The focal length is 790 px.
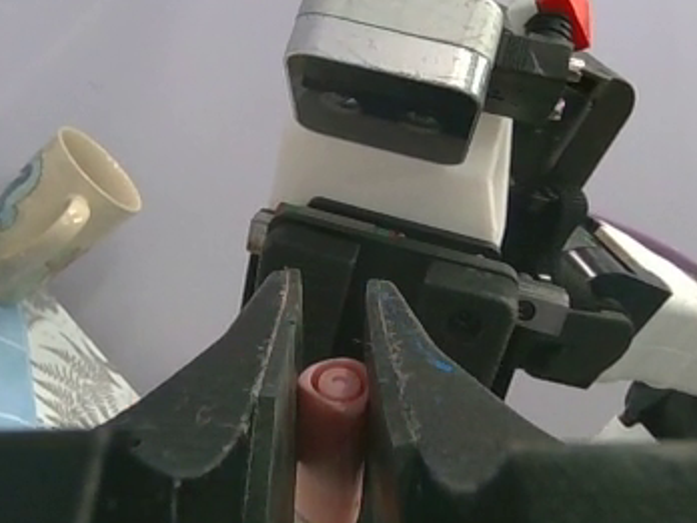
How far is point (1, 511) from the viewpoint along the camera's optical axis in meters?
0.033

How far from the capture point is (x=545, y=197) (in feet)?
0.862

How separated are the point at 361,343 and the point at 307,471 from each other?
68mm

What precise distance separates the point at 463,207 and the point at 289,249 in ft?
0.146

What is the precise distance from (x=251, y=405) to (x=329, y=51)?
87 millimetres

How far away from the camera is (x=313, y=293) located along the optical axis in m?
0.178

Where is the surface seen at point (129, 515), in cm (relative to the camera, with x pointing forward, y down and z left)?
(4.2, 1.3, 1.1)

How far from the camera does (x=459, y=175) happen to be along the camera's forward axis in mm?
187

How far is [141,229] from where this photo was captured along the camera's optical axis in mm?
782

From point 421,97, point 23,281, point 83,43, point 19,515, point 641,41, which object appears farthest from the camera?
point 83,43

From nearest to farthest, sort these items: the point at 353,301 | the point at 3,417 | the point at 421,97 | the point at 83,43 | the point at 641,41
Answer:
the point at 421,97
the point at 353,301
the point at 3,417
the point at 641,41
the point at 83,43

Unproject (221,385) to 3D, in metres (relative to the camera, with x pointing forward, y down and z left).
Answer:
(0.094, 0.015, 0.015)

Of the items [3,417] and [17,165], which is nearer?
[3,417]

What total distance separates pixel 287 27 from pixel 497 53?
2.048ft

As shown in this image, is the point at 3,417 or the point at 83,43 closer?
the point at 3,417

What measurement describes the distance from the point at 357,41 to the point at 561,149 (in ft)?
0.383

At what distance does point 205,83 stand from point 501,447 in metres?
0.729

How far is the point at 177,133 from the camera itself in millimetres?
770

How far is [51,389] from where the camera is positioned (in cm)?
64.0

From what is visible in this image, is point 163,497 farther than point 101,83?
No

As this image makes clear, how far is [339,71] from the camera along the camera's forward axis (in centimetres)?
15.7

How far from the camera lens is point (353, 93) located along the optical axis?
16.4 cm

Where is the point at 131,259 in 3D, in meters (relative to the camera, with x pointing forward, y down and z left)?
(0.786, -0.003, 0.217)
